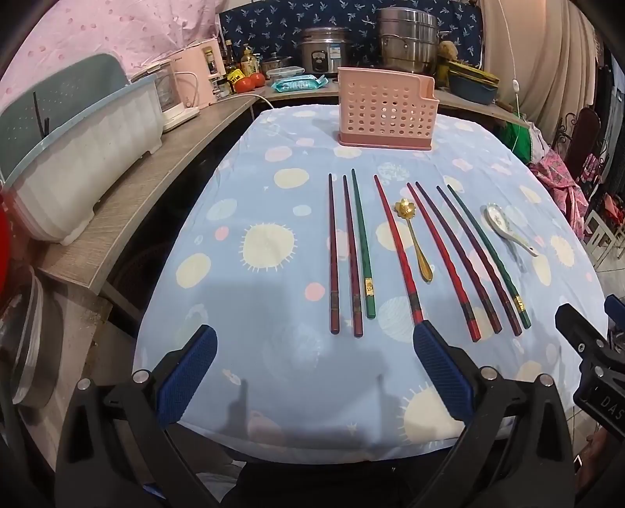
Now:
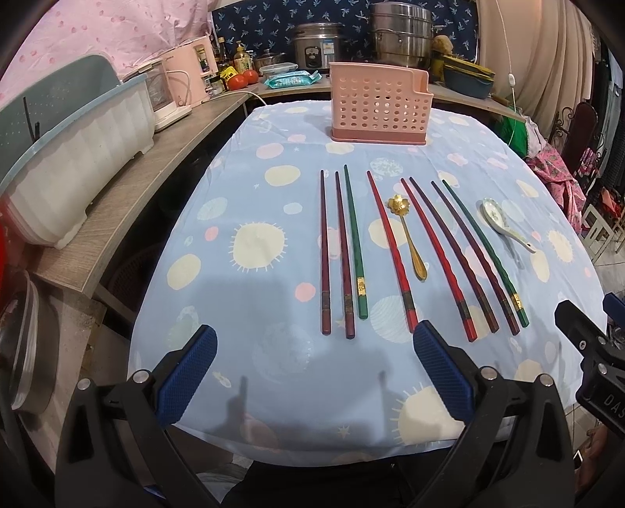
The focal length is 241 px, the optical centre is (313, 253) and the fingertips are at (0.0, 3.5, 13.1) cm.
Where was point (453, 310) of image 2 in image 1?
[458, 311]
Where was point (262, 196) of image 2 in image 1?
[271, 198]
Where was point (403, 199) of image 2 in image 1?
[409, 203]
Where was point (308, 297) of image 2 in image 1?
[317, 297]
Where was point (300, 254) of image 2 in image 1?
[310, 255]
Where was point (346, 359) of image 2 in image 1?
[352, 358]
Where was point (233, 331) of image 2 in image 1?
[242, 330]
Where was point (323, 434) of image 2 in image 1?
[331, 431]
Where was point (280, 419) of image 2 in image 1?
[287, 416]
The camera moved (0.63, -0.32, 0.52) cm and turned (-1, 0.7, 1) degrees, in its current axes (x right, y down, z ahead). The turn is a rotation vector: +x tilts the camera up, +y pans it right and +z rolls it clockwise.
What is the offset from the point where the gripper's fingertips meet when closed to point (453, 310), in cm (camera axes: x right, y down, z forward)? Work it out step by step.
Same point in image 1: (458, 311)
Lens distortion: too large to triangulate
Depth ≈ 19.4 cm
Right of the camera ≈ 13.2 cm
Down from the camera ≈ 5.4 cm
Offset = (right, down, depth) - fingertips = (13.2, 5.4, 19.4) - (0.0, 3.5, 13.1) = (13.2, 1.9, 6.3) cm
Would the fingertips close on that exact spot? no
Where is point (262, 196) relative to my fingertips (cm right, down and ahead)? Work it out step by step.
Same point in image 1: (271, 198)
Lens distortion: small
Without the rotation = (271, 198) rotated by (1, -0.7, -1) degrees = (267, 194)
Parallax in x = 267 - 262 = 5 px, too small to triangulate
Depth ≈ 31.5 cm
Right of the camera ≈ -6.9 cm
Down from the camera ≈ -7.7 cm
Offset = (right, down, depth) - fingertips = (-6.9, -7.7, 31.5) - (0.0, 3.5, 13.1) = (-6.9, -11.2, 18.4) cm
Would the fingertips close on that exact spot? no
